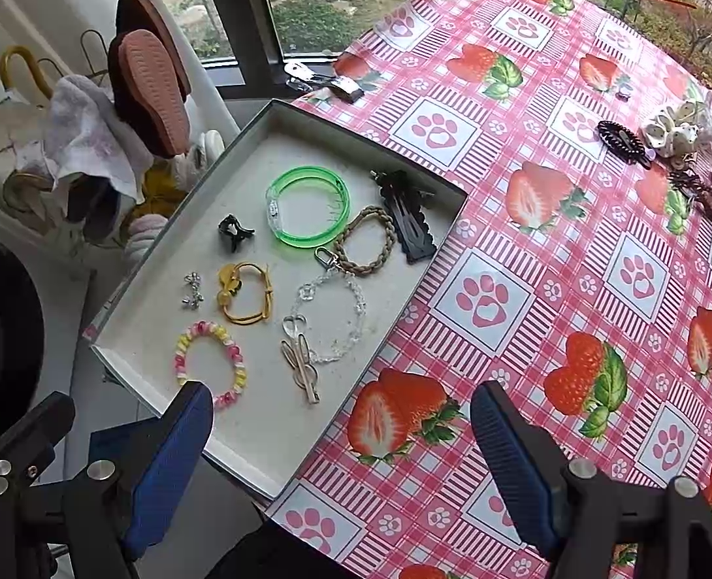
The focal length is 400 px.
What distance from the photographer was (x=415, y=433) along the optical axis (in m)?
0.31

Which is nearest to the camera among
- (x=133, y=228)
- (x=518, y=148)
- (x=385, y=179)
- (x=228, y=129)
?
(x=385, y=179)

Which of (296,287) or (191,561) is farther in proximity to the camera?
(191,561)

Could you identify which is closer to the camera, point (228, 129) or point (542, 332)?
point (542, 332)

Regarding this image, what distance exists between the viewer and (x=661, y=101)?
0.39 metres

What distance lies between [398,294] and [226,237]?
0.16 meters

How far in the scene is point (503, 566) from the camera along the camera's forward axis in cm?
27.3

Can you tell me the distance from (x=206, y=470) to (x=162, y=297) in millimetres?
663

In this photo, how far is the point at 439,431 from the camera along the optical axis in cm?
30.8

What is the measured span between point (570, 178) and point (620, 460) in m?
0.28

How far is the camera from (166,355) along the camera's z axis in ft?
1.06

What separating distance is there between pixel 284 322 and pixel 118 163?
39.6 cm

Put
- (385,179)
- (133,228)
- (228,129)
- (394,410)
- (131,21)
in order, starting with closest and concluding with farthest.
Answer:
(394,410) → (385,179) → (131,21) → (133,228) → (228,129)

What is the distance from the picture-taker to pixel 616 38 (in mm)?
422

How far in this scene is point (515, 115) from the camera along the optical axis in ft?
1.25

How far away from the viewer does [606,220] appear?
1.142ft

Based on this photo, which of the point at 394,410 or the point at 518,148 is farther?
the point at 518,148

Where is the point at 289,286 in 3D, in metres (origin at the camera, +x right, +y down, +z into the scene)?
(-0.056, -0.002, 0.336)

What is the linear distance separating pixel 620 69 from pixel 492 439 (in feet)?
1.84

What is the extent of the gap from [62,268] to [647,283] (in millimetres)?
1118

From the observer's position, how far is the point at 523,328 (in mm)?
326

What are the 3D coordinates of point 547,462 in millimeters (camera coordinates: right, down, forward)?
(46, 41, 82)

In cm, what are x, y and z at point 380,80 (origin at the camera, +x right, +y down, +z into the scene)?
(2.9, -23.2, 40.4)
